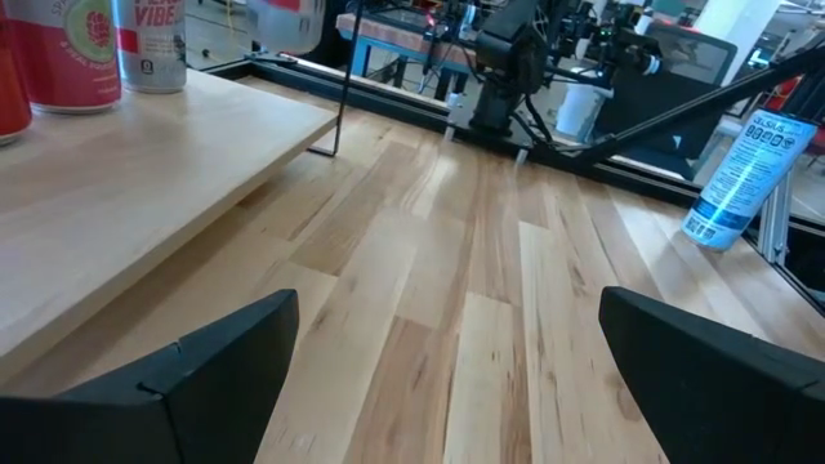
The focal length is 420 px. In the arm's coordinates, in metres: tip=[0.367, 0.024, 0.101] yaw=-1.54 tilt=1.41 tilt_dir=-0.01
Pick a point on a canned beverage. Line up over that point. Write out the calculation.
Canned beverage: at (150, 25)
Going straight down, the gripper lands: below the image
Error right in the image ≈ -0.225 m
Error up in the image ≈ 0.272 m
Image right, in the arm's axes = (cos(yaw), sin(yaw)) = (cos(-1.54), sin(-1.54)) = (0.031, -1.000)
Image up, in the arm's axes = (-sin(yaw), cos(yaw)) = (1.000, 0.031)
Move = error right · image right + error up · image up = -0.225 · (0.031, -1.000) + 0.272 · (1.000, 0.031) = (0.265, 0.233) m
Goal = tip + move = (0.367, 0.024) + (0.265, 0.233) = (0.632, 0.257) m
Length of the move = √(0.265² + 0.233²) = 0.353 m
Lined up already (within 0.02 m)? 0.353 ≥ 0.02, so no
